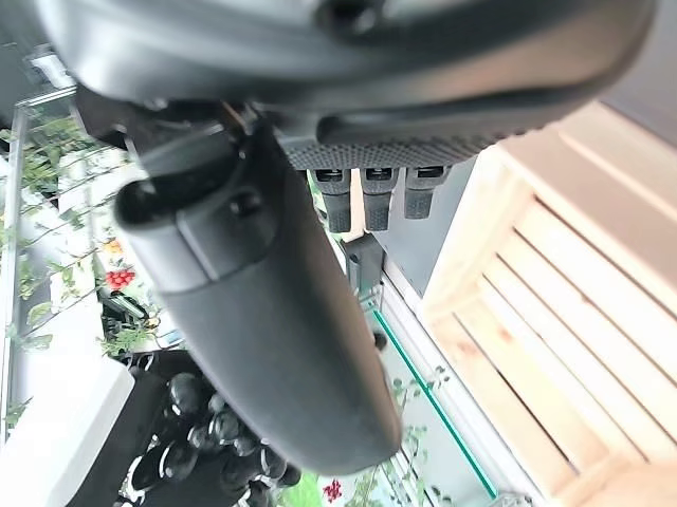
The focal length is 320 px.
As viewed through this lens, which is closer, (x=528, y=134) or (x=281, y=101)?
(x=281, y=101)

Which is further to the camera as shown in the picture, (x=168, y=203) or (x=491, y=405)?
(x=491, y=405)

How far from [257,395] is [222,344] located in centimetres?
1.6

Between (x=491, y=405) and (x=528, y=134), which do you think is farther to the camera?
(x=491, y=405)

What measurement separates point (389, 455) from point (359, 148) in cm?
9.3

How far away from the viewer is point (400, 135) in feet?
0.207

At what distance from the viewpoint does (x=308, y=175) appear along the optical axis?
0.141 metres

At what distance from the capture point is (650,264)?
22.6 centimetres

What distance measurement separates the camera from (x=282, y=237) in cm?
6.4

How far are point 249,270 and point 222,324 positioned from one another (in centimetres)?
1.3

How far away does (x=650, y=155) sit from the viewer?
27.4 centimetres

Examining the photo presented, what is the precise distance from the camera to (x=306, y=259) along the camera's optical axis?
0.069 meters

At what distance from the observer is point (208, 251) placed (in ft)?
0.190

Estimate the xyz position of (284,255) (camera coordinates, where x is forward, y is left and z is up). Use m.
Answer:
(0.064, 0.011, 0.002)

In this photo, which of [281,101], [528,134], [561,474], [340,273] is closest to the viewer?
[281,101]

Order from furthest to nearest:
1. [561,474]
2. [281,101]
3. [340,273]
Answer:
[561,474] > [340,273] > [281,101]

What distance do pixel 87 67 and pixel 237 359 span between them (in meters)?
0.057

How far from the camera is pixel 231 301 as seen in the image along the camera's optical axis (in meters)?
0.062

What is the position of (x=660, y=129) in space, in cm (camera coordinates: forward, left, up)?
(28.2, -29.3, 12.1)

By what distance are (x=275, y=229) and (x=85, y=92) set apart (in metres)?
0.039

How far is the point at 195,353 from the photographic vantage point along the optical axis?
2.79 inches

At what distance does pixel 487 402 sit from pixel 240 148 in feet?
1.976

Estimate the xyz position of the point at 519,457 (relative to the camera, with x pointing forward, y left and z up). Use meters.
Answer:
(0.486, -0.281, -0.302)
